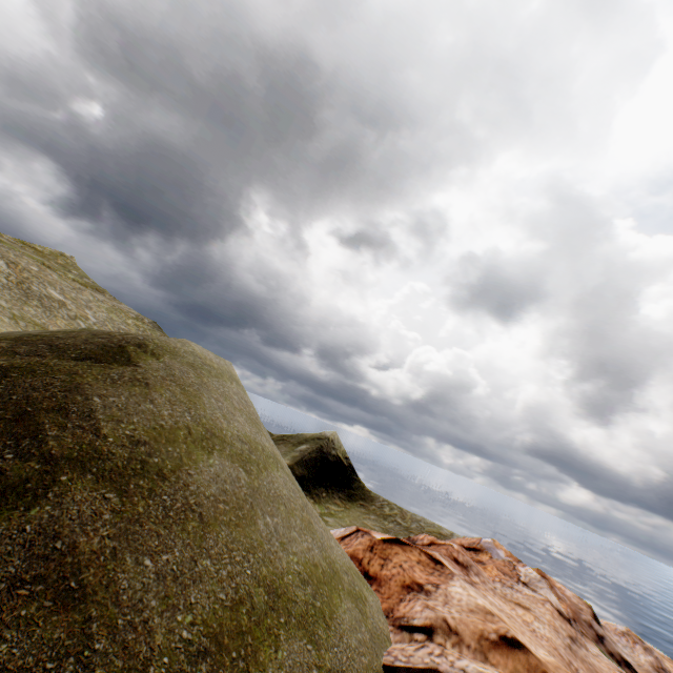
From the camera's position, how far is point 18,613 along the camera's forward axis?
385 centimetres

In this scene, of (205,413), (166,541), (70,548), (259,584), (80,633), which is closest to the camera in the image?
(80,633)

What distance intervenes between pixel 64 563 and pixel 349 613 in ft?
21.5

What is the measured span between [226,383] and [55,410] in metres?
5.31

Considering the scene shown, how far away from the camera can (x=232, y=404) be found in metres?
10.4

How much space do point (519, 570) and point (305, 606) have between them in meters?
17.4

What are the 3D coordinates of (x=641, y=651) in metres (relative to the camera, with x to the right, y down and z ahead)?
(21.49, 22.16, 23.67)

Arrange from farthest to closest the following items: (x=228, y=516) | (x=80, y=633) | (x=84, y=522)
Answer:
(x=228, y=516) > (x=84, y=522) > (x=80, y=633)

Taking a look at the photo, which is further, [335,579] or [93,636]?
[335,579]

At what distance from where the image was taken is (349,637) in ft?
24.5

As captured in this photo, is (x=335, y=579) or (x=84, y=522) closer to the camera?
(x=84, y=522)

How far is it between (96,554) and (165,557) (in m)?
0.97

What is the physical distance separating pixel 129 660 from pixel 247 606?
1.96 m

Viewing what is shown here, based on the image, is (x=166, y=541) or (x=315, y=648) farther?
(x=315, y=648)

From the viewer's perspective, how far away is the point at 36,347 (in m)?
8.02

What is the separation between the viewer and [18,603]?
3922 mm

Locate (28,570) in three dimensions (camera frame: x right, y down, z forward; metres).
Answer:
(-3.82, 2.91, 4.18)

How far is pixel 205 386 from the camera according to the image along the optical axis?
9625 millimetres

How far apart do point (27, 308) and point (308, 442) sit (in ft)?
78.6

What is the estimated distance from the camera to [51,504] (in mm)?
4836

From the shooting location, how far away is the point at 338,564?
952 centimetres

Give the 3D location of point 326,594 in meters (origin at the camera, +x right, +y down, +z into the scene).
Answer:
(-0.23, 5.92, 7.71)

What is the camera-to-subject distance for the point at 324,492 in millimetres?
25734
